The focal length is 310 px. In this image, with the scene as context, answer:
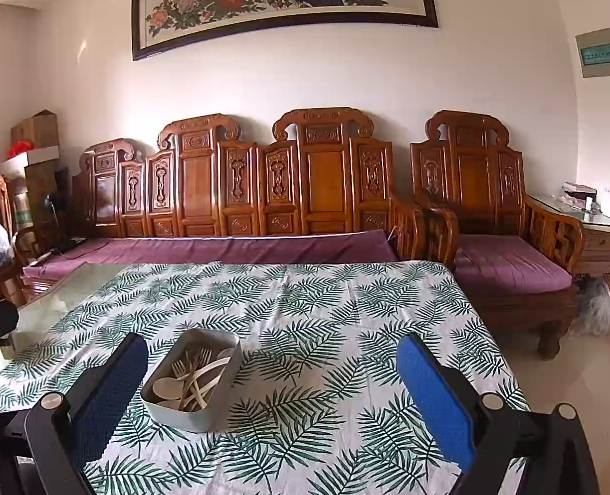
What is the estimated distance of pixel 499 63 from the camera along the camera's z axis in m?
1.270

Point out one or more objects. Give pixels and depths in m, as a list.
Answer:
- matching armchair [504,224]: 1.432 m

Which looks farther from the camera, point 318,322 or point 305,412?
point 318,322

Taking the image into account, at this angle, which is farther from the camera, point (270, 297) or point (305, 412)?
point (270, 297)

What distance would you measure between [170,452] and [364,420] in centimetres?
29.9

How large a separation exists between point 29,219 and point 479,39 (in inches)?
118.79

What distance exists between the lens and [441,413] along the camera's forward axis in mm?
82

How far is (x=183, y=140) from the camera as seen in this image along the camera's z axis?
1.583 metres

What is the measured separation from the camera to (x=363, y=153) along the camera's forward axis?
1.497m

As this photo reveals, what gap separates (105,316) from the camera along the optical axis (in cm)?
68.3

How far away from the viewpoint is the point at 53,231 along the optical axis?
1.491 meters

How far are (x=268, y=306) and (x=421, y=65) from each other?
4.818 feet

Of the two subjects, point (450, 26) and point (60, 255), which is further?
point (60, 255)

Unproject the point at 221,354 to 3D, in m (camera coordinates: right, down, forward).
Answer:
(-0.160, 0.211, 0.562)

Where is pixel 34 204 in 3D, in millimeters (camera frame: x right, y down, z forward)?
(-1786, -303, 1446)

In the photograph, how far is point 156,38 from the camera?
138.7 centimetres

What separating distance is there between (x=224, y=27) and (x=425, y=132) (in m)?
1.247

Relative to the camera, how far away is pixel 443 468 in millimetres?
313
